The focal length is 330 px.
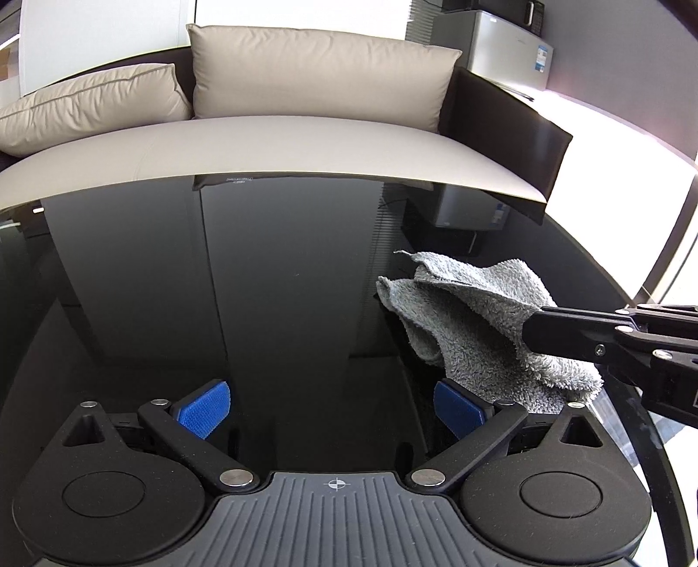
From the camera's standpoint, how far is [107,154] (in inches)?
24.29

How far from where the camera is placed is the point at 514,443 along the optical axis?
83 mm

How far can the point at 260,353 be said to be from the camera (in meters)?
0.213

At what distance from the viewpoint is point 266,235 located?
1.047 ft

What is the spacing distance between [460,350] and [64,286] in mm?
352

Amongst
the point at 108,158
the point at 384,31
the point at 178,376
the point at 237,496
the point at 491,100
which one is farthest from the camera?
the point at 384,31

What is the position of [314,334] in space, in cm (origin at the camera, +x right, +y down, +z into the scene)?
(-1.6, 1.9, 22.9)

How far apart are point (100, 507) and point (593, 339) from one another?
0.182 metres

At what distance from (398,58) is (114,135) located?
0.976m

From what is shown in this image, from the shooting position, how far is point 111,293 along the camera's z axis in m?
0.241

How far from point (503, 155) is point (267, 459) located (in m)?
1.095

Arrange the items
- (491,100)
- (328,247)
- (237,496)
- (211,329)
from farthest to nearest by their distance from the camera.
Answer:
(491,100), (328,247), (211,329), (237,496)

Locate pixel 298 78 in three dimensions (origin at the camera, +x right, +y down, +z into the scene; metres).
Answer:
(-0.128, -0.753, 0.885)

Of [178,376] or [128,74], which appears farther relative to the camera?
[128,74]

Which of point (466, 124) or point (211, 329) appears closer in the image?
point (211, 329)

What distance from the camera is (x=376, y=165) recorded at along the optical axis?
627 mm

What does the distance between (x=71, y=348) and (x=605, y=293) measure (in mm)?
568

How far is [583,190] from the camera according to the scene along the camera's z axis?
1.107m

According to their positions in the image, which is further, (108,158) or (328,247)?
(108,158)

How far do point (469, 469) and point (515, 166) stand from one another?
1.046m

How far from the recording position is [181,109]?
91.2 centimetres

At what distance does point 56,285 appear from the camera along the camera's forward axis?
0.789 feet

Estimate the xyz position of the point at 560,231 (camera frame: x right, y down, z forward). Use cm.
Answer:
(36.3, -12.4, 43.4)
